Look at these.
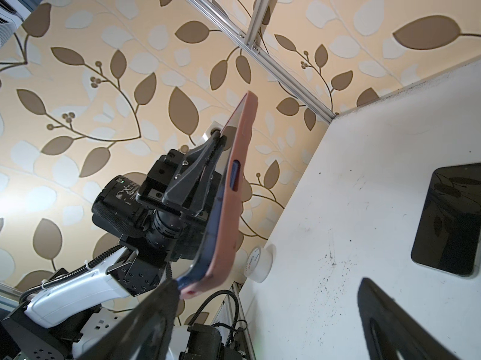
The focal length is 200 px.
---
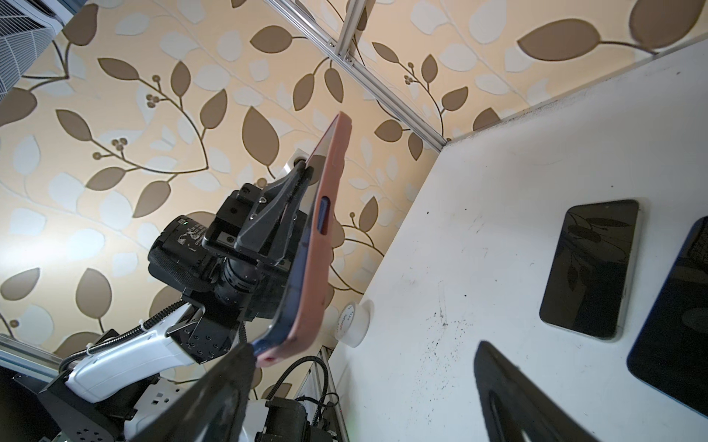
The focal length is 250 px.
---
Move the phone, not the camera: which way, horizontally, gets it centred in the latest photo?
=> left
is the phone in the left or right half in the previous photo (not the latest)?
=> right
